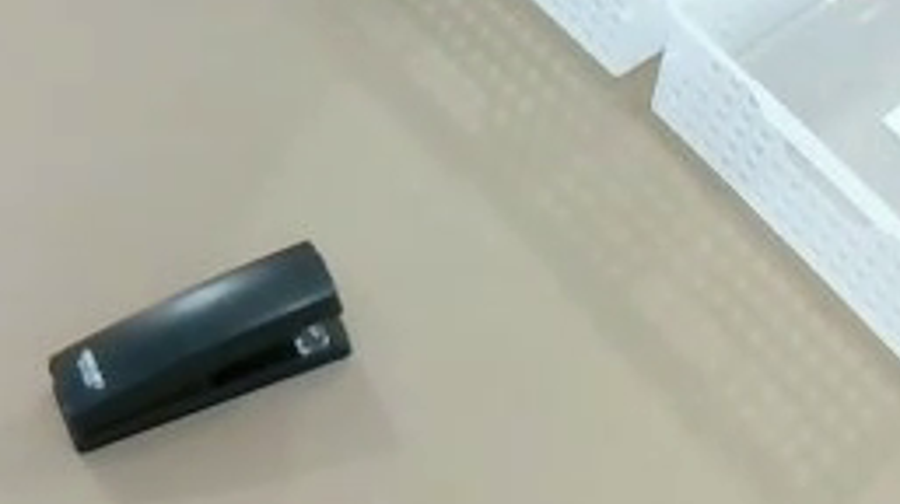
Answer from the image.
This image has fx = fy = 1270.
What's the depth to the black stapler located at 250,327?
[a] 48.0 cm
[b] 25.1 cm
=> a
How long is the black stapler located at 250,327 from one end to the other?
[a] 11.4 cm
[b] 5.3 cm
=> a
